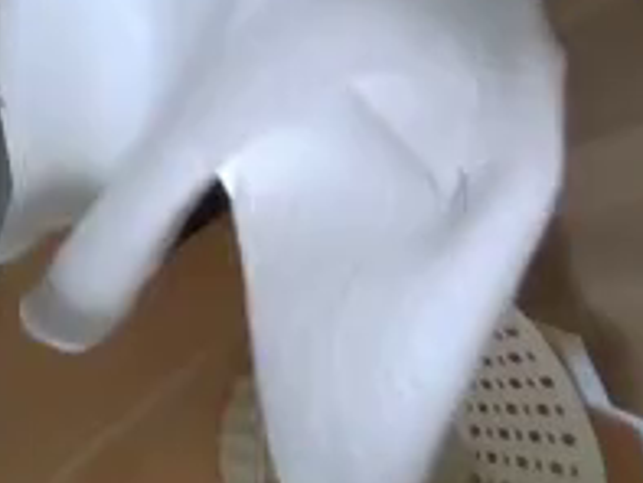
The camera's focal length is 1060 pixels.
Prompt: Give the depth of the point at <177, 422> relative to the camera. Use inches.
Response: 51.6 in.

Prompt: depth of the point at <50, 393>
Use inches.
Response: 49.7 in.

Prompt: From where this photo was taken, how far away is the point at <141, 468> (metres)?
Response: 1.289 m.

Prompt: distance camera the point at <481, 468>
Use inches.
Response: 51.4 in.

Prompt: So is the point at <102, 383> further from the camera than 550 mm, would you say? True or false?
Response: True.

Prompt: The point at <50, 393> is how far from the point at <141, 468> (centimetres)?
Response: 14.3 cm.

